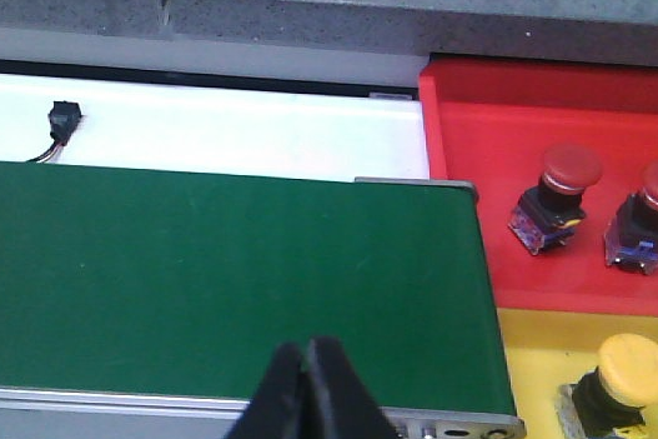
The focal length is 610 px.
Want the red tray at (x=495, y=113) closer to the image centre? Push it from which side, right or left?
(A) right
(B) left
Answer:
A
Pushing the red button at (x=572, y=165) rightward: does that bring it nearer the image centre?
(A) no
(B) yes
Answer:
A
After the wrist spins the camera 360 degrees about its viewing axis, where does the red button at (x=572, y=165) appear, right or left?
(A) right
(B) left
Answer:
A
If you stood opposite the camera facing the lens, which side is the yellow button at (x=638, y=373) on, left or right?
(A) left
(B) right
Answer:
A
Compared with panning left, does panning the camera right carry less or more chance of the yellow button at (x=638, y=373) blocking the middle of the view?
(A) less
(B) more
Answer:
B
